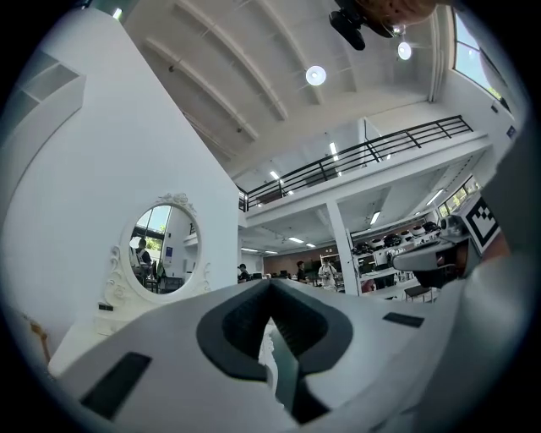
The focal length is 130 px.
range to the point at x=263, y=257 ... 21.8 ft
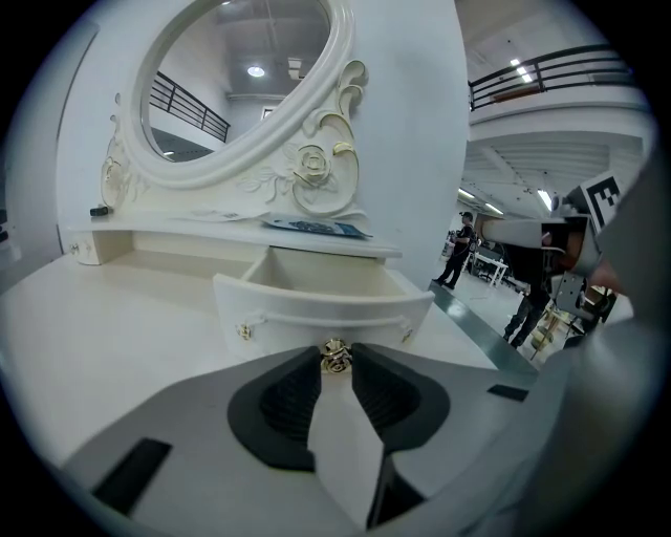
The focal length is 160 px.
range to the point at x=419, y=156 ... 1.0 ft
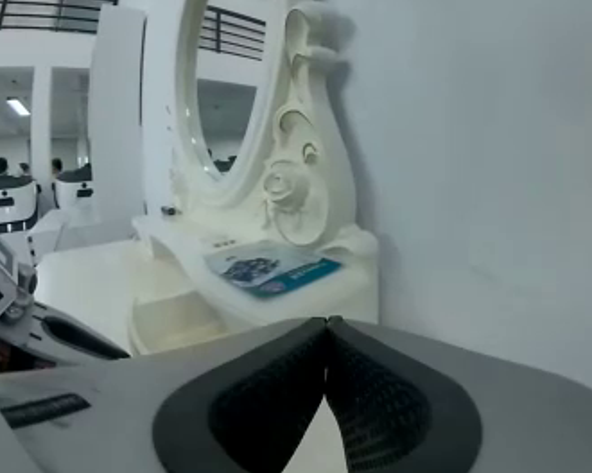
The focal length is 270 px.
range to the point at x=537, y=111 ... 0.5 ft
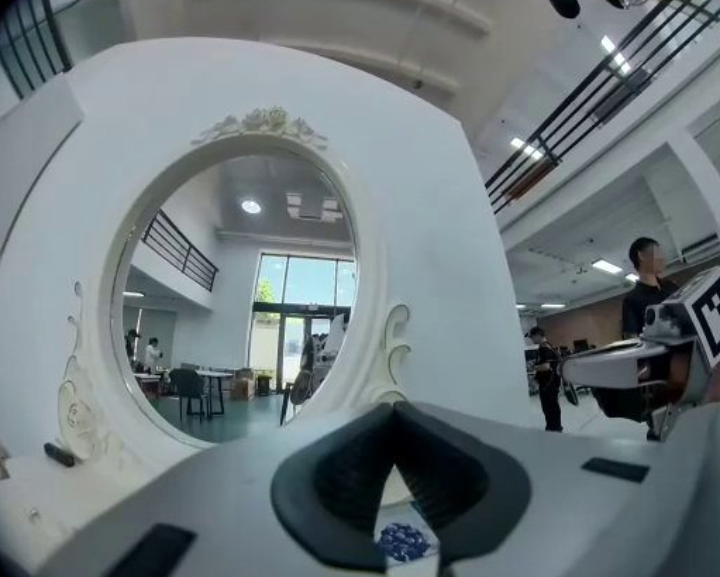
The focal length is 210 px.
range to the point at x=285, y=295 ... 1.2 ft
